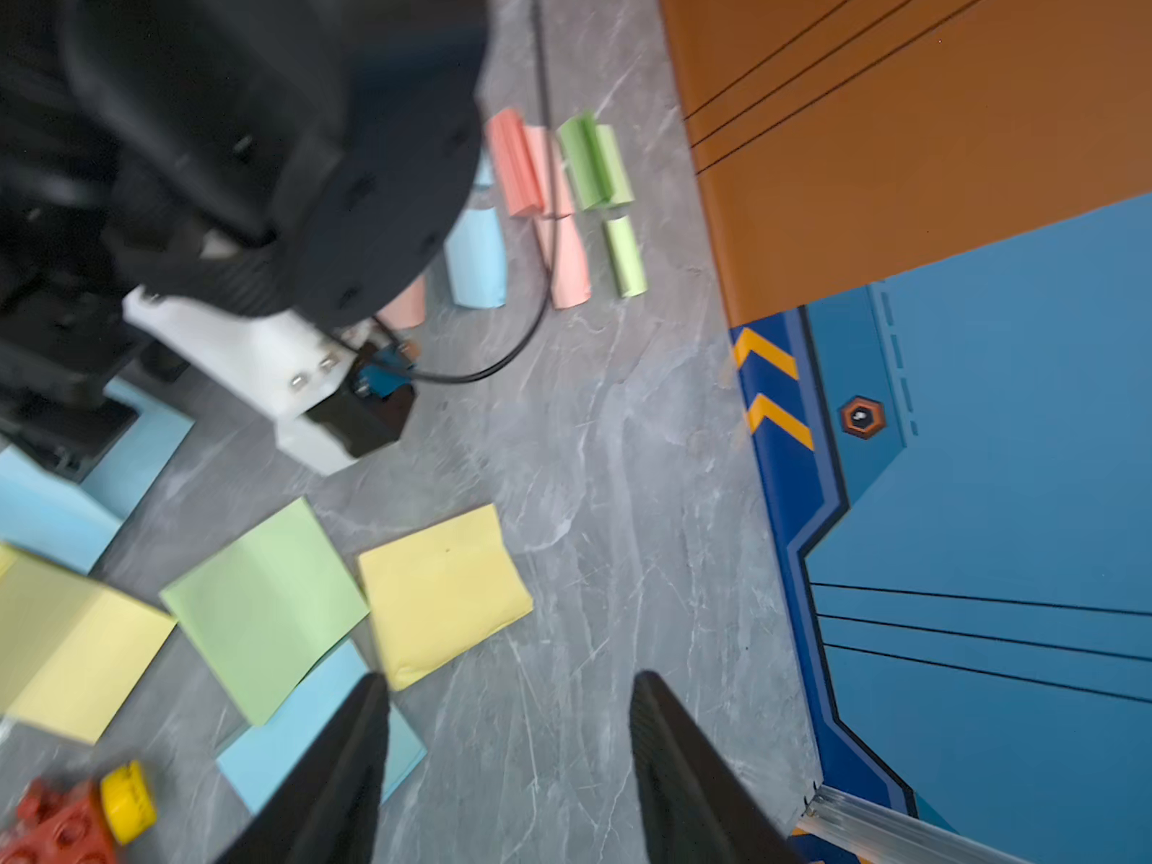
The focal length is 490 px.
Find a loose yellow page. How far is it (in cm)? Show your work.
Location: (444, 590)
Endpoints: (371, 626), (515, 567)
Size in the image = sqrt((515 - 371)**2 + (626 - 567)**2) = 156 px
Real size ~ 10.5 cm
Depth = focal length * real size / size in the image = 490 * 10.5 / 156 = 33.0 cm
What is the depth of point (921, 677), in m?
0.545
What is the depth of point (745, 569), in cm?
56.0
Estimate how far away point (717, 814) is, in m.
0.061
